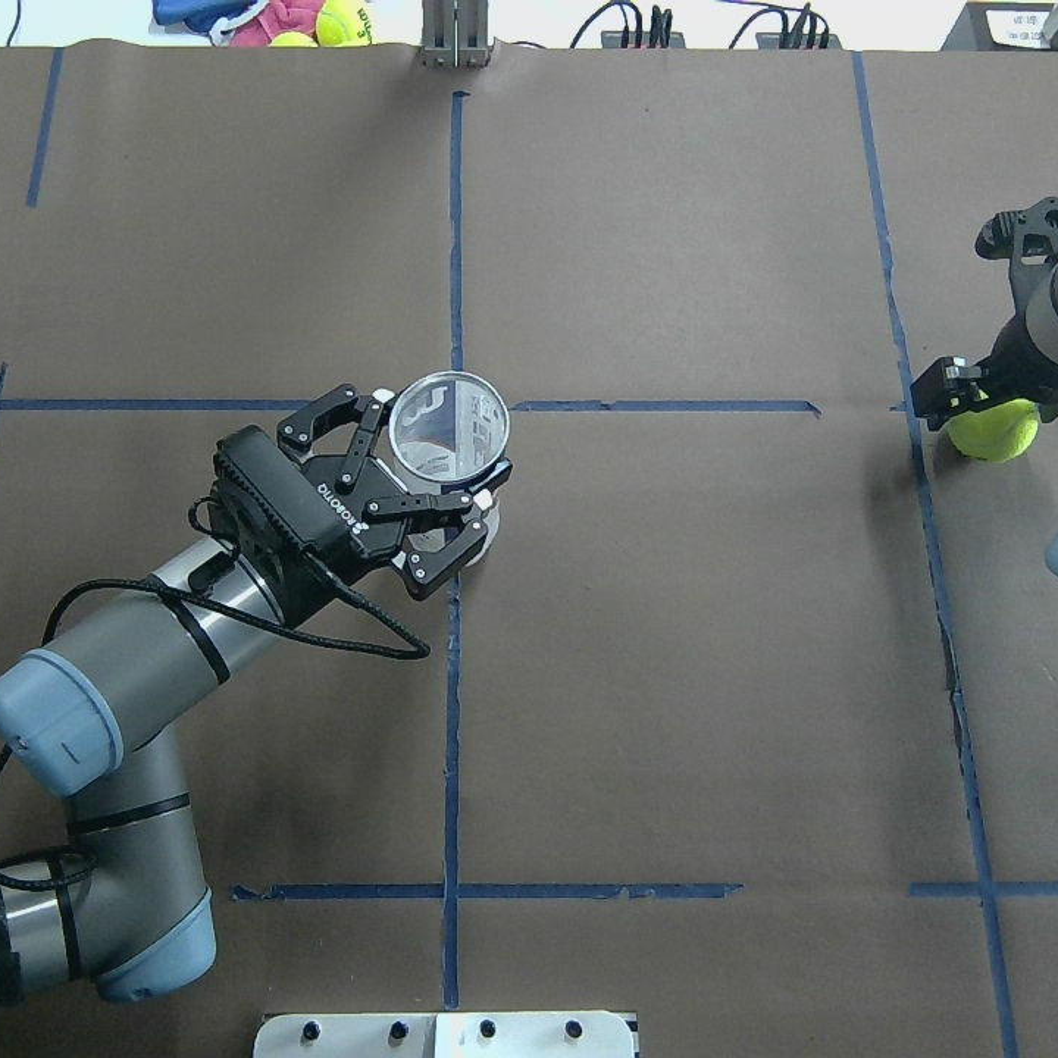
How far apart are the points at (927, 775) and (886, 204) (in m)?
0.533
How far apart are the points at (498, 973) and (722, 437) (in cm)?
47.0
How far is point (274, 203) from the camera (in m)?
0.973
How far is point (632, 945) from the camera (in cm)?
74.3
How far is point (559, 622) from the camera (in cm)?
83.0
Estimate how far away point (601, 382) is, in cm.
90.4
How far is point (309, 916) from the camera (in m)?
0.749
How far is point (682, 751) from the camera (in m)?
0.792
